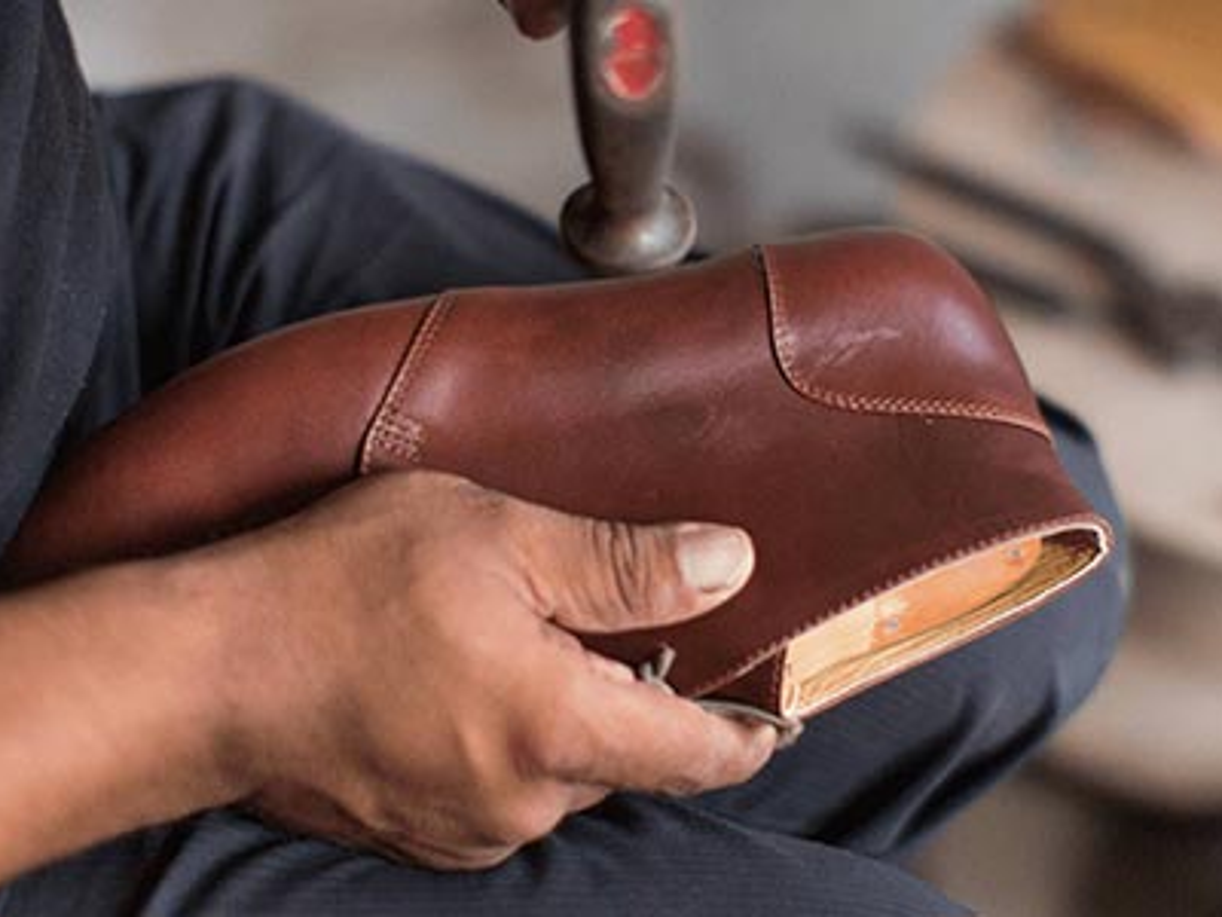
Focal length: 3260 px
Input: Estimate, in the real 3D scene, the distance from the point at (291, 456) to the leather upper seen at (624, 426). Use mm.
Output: ~86 mm
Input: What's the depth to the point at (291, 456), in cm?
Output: Estimated at 83.0 cm.
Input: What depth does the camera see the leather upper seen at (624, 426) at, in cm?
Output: It's roughly 83.7 cm from the lens.
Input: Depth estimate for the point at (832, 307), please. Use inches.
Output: Maybe 33.0 in.
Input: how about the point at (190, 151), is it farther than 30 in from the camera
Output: yes
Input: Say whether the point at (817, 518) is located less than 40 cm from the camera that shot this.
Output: no
